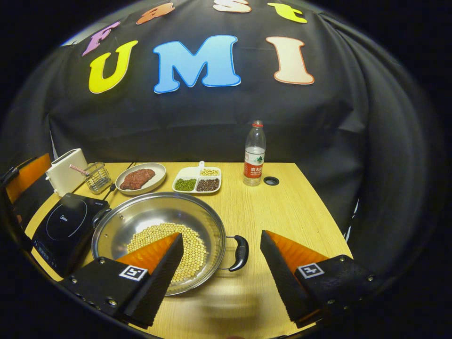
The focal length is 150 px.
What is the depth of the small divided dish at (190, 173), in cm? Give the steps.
Real size ≈ 16.4 cm
Opposite edges: (175, 177), (221, 177)
Size in the image = 221 - 175 = 46 px
Distance from the camera = focal length * real size / size in the image = 150 * 16.4 / 46 = 53.5 cm
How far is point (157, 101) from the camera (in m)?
0.527
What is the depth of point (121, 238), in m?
0.260
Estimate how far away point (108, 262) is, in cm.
6.2
